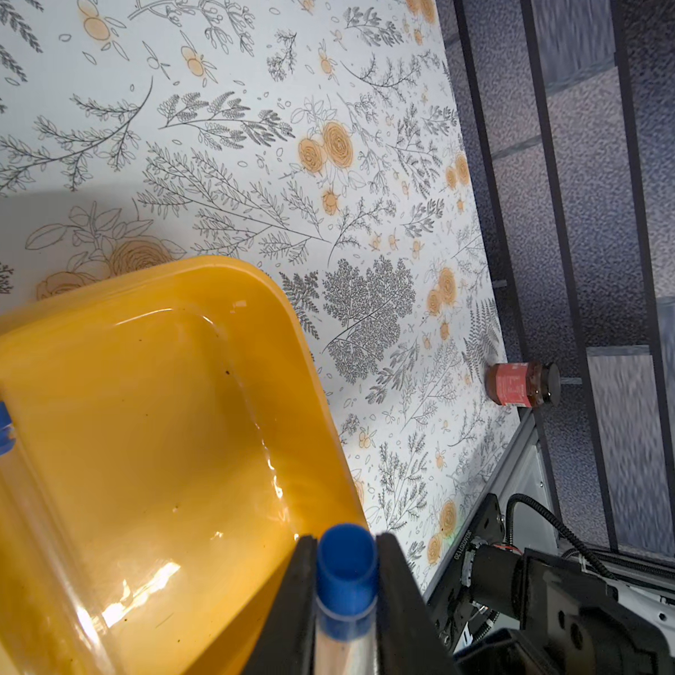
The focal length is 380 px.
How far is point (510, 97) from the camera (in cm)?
54.1
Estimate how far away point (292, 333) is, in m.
0.217
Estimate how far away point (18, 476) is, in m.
0.173
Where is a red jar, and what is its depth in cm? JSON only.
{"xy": [521, 383], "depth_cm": 50.4}
